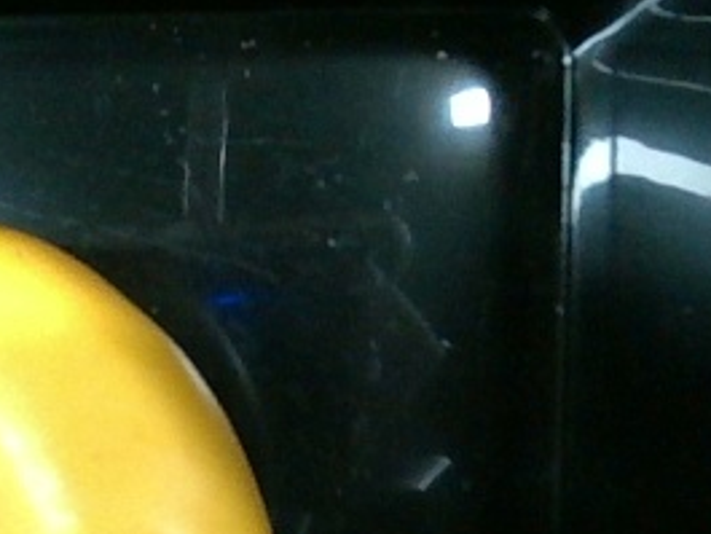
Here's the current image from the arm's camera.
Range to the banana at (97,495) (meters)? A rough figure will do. Roughly 0.12 meters
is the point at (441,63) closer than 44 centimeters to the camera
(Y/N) Y
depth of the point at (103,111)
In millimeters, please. Roughly 179 millimeters
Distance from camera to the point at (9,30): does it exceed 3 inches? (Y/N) Y
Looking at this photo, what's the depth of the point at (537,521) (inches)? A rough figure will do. Roughly 7 inches
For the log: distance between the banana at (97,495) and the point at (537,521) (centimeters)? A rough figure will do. Roughly 9 centimeters
